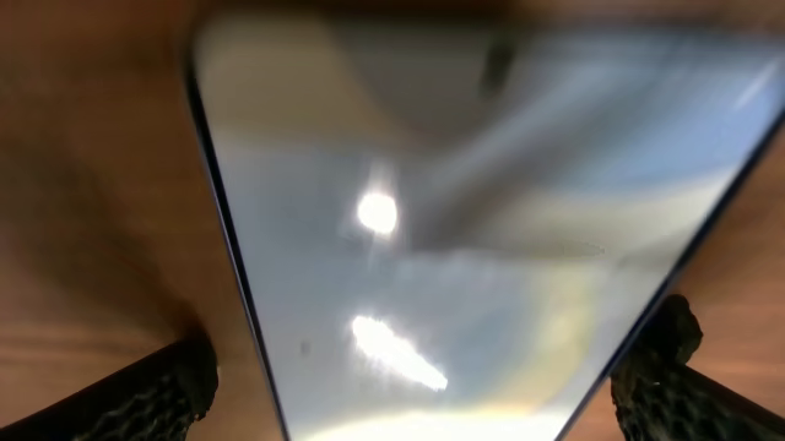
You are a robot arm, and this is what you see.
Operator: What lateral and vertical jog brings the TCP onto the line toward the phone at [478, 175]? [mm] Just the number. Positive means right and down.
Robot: [+15, -50]
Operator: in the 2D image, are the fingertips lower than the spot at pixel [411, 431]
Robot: no
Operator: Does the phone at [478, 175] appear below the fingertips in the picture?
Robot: no
